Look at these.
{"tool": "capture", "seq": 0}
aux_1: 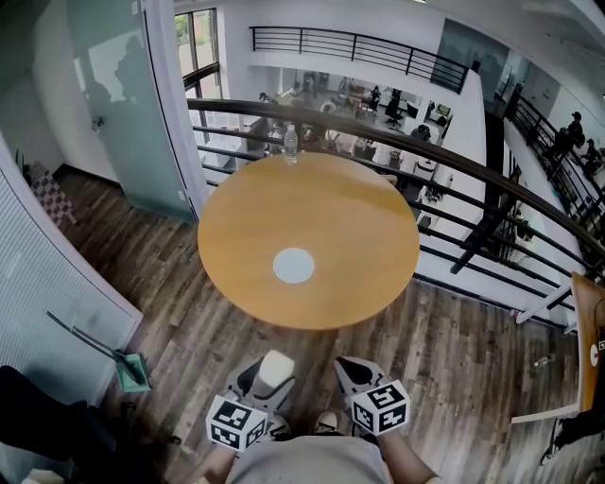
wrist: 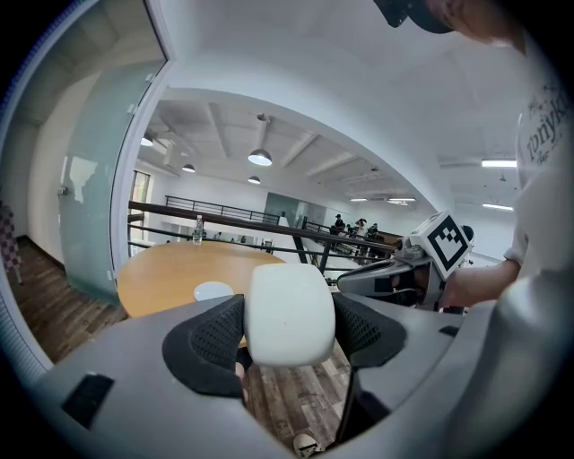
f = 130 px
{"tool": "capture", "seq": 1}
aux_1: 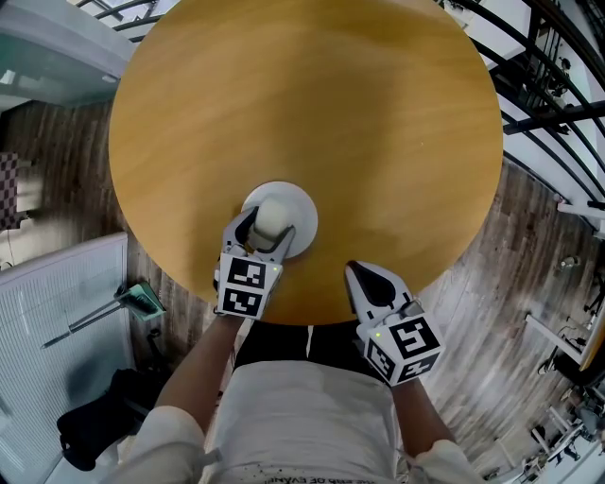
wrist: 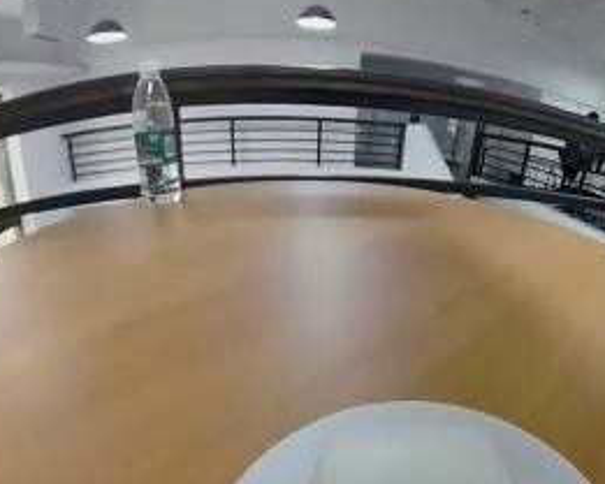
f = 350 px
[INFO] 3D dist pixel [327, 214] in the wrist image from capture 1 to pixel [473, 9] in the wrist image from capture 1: 6.9 m.
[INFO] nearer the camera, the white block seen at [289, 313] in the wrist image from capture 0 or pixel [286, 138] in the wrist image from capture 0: The white block seen at [289, 313] in the wrist image from capture 0.
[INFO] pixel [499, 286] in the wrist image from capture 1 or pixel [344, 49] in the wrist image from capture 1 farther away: Pixel [344, 49] in the wrist image from capture 1.
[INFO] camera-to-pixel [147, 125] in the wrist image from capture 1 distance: 0.6 m.
